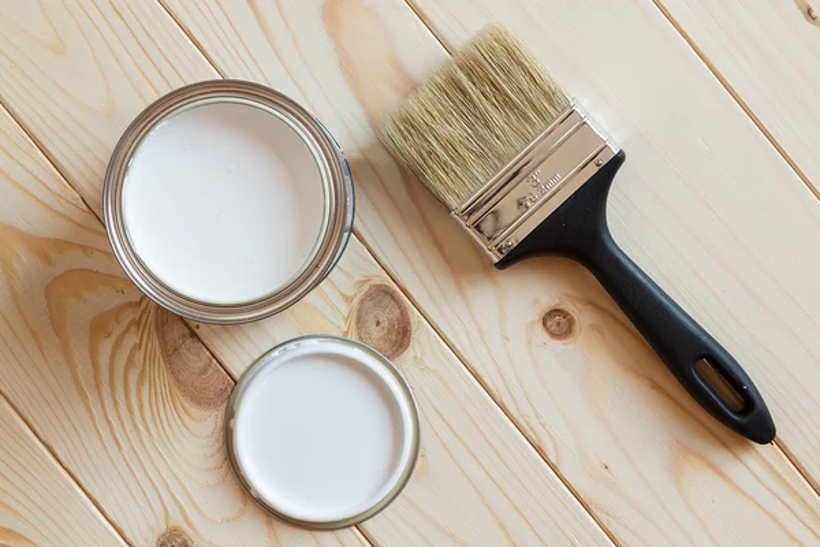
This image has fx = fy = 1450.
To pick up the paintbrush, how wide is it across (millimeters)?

72 millimeters wide.

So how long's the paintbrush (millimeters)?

Approximately 216 millimeters.

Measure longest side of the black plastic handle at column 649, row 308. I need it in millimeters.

I make the black plastic handle at column 649, row 308 about 138 millimeters.

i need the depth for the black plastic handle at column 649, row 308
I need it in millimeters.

It's roughly 637 millimeters from the lens.

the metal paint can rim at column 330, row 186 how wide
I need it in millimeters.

Somewhere near 106 millimeters.

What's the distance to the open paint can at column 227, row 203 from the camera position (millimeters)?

That's 618 millimeters.

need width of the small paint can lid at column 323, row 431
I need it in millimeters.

About 88 millimeters, judging by the image.

